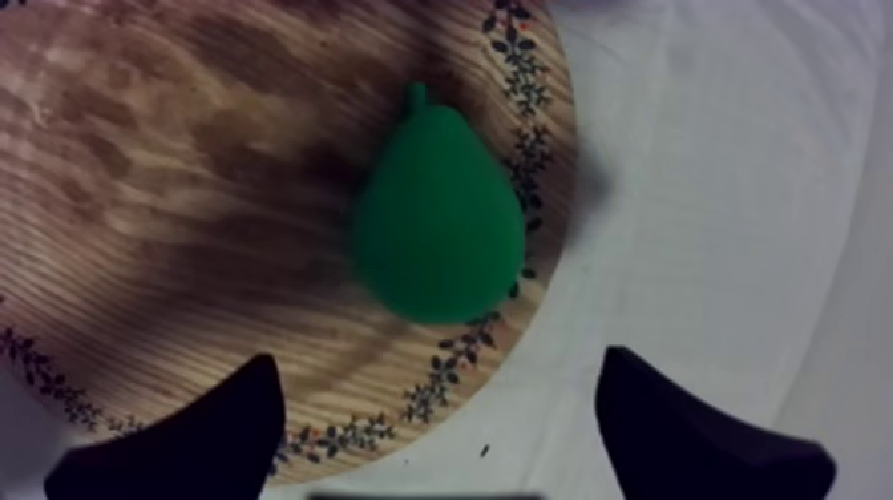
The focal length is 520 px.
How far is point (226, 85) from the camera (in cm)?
18.5
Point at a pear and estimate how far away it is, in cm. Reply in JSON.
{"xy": [436, 220], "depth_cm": 16.9}
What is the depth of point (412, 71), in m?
0.200
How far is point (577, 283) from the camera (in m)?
0.248
